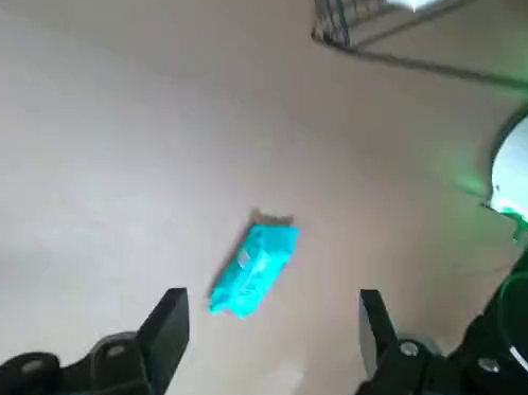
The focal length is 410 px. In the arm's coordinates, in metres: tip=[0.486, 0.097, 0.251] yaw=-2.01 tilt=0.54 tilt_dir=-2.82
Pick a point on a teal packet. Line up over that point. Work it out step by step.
Teal packet: at (246, 281)
Going straight down, the gripper lands at: (180, 97)
Gap right in the image ≈ 0.036 m
Gap up in the image ≈ -0.202 m
Image right, in the arm's axes = (cos(yaw), sin(yaw)) = (cos(-2.01), sin(-2.01)) = (-0.425, -0.905)
Image up, in the arm's axes = (-sin(yaw), cos(yaw)) = (0.905, -0.425)
Move = gap right · image right + gap up · image up = 0.036 · (-0.425, -0.905) + (-0.202) · (0.905, -0.425) = (-0.198, 0.053) m
Goal = tip + move = (0.486, 0.097) + (-0.198, 0.053) = (0.288, 0.150) m
Distance to move = √((-0.198)² + 0.053²) = 0.205 m
Lined up to begin with (within 0.02 m)? 0.205 ≥ 0.02, so no
